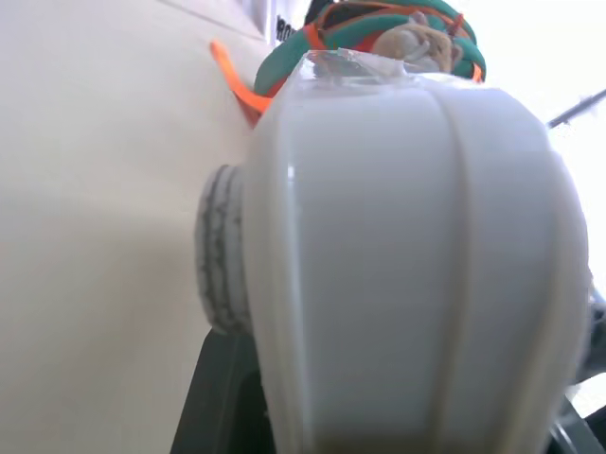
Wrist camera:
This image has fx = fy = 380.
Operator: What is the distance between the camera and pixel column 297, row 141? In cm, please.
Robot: Estimated at 5.3 cm.
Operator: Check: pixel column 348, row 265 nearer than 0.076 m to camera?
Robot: yes
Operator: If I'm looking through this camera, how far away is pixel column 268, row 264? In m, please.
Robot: Looks like 0.050 m.
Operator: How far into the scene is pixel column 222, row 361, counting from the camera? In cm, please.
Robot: Estimated at 6.4 cm.
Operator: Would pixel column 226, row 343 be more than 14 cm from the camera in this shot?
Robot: no
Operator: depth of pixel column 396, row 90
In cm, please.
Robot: 6.1 cm, roughly.
